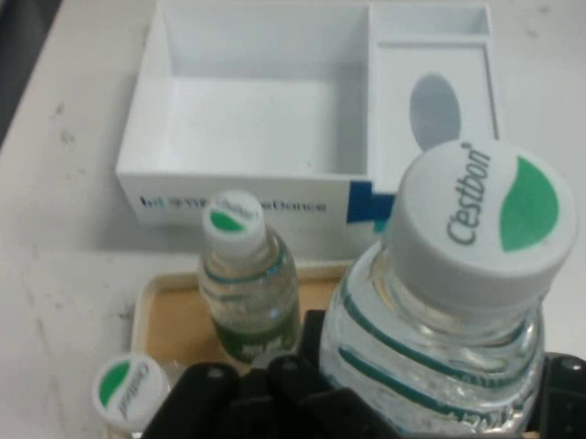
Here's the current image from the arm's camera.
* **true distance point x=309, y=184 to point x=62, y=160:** 25.1 centimeters
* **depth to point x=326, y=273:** 49.5 centimeters
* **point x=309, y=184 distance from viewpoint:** 46.8 centimeters
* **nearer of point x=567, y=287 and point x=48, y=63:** point x=567, y=287
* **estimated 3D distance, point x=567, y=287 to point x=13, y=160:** 49.9 centimeters
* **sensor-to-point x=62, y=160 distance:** 57.4 centimeters
